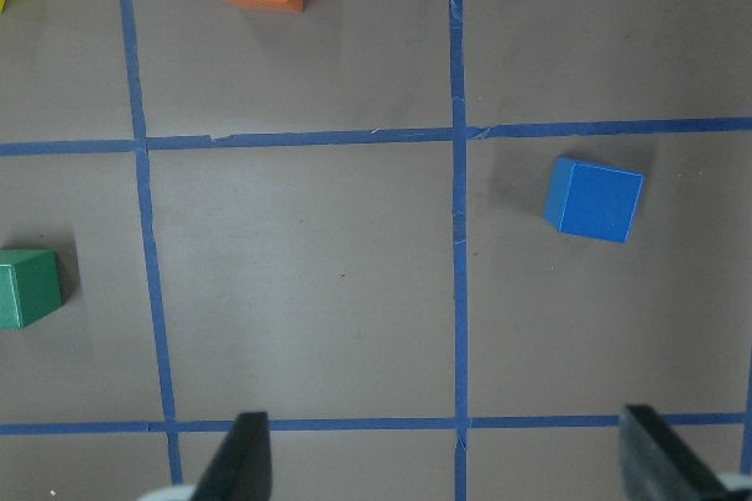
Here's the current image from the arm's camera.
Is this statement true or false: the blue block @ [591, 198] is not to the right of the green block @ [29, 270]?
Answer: false
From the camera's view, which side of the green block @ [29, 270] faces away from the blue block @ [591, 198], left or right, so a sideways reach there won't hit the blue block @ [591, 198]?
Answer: left
